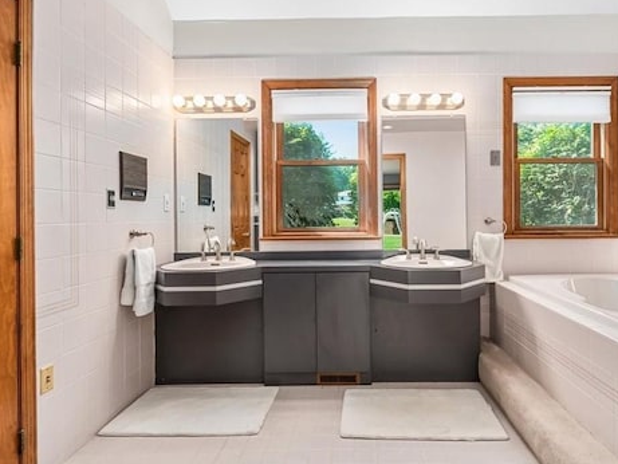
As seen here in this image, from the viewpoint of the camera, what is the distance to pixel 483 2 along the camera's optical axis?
9.57 ft

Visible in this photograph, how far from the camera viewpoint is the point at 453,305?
9.44 feet

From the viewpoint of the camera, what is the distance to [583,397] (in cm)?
187

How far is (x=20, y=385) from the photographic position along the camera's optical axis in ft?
6.39

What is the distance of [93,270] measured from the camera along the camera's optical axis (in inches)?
93.1

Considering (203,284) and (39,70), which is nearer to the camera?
(39,70)

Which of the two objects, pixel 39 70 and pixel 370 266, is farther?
pixel 370 266

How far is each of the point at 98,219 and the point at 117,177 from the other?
0.28 m

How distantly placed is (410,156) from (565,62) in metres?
1.27

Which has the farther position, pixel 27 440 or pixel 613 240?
pixel 613 240

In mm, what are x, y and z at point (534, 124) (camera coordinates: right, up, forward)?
(1642, 787, 3123)

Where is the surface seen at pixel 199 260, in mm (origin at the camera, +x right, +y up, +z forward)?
(-719, -187, 3115)

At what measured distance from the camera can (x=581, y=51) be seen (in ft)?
9.72

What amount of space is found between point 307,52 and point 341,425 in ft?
7.91

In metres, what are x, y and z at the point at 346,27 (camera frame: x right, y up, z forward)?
(0.27, 1.44, 3.13)

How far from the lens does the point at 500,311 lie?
117 inches

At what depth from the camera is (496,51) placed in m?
3.02

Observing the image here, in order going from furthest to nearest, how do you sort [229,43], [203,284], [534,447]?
[229,43], [203,284], [534,447]

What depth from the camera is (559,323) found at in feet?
6.89

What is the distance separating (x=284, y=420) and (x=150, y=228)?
4.66 feet

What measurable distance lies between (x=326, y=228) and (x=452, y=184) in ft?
3.11

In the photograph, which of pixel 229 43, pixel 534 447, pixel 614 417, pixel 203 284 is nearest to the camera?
pixel 614 417

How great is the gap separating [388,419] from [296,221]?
145 centimetres
